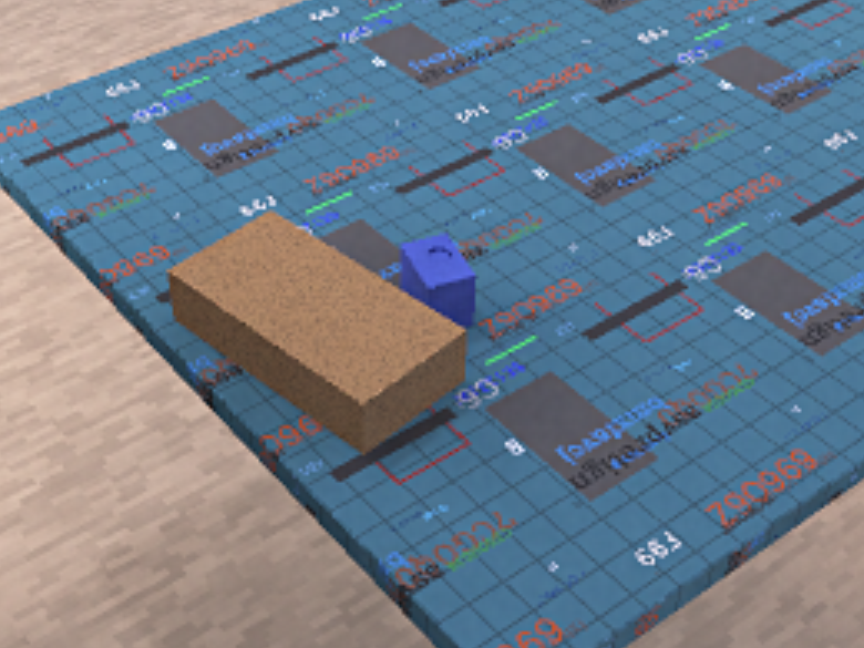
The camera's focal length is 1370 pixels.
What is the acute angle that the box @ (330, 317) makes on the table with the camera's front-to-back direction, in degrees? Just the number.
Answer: 48
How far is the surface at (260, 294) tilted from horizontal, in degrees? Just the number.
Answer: 0
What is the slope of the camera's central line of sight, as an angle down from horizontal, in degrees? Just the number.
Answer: 41
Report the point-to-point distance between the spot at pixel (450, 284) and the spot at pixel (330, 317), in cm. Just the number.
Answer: 11
